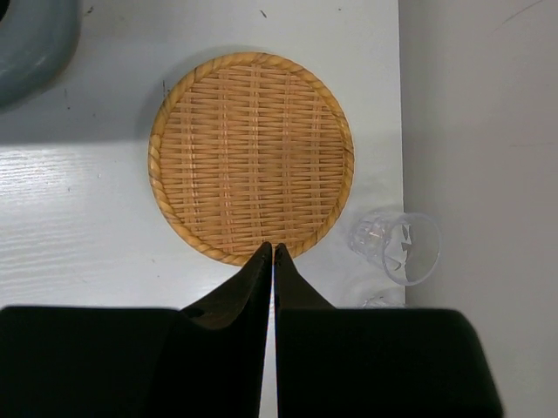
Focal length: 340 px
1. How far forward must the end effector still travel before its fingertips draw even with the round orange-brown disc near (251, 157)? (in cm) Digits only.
13.8
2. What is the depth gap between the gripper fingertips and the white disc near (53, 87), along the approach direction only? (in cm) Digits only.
not in view
